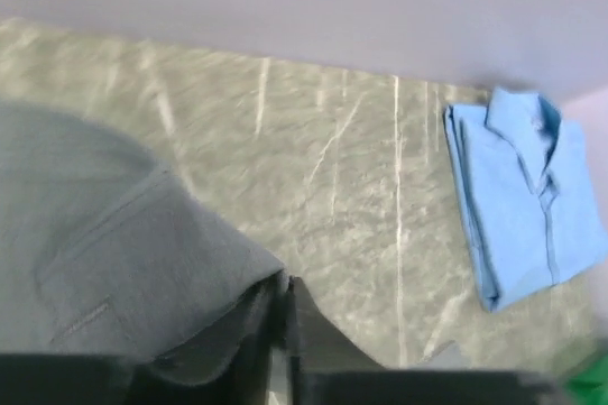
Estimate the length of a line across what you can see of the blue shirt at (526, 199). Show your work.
Real size ~ 22.4 cm
Opposite edges: (499, 89), (548, 285)
Size in the image = sqrt((548 - 499)**2 + (285 - 89)**2) = 202 px
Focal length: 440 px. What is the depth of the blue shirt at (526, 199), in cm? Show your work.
Depth = focal length * real size / size in the image = 440 * 22.4 / 202 = 48.8 cm
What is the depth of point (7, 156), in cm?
22.1
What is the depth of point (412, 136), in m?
0.42
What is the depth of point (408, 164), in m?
0.41
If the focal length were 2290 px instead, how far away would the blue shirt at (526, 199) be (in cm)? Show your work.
Depth = focal length * real size / size in the image = 2290 * 22.4 / 202 = 253.9 cm
